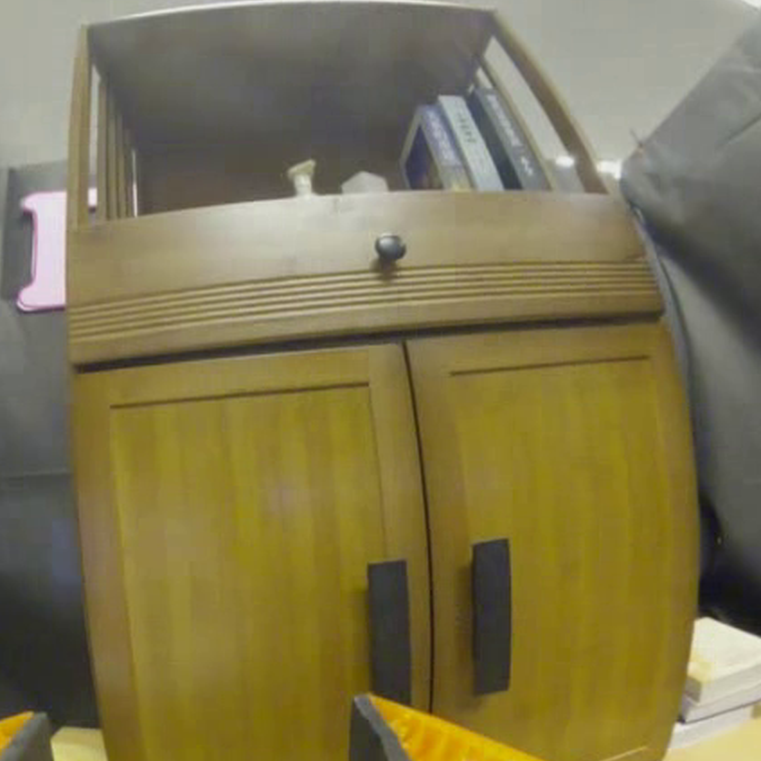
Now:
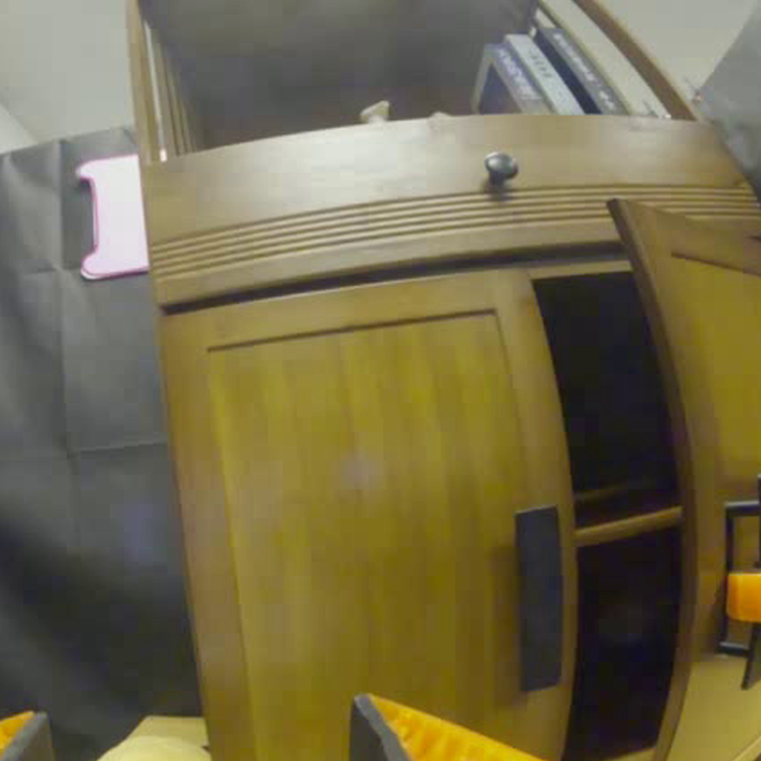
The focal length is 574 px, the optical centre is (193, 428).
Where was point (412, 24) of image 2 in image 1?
[353, 82]
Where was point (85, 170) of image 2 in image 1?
[29, 201]
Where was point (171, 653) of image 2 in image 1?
[76, 671]
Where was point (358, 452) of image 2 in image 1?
[235, 504]
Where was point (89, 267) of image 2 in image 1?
[24, 298]
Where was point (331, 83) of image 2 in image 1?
[268, 136]
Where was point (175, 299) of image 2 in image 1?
[86, 359]
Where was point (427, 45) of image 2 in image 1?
[365, 101]
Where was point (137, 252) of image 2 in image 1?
[71, 287]
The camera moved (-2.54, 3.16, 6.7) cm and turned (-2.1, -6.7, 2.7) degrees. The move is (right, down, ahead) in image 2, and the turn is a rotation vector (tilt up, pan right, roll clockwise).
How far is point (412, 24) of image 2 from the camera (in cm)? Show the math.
In image 1: (353, 82)
Lens distortion: too large to triangulate
Estimated depth ≈ 65.5 cm
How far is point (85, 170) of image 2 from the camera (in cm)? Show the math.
In image 1: (29, 201)
Lens distortion: too large to triangulate
Estimated depth ≈ 121.5 cm
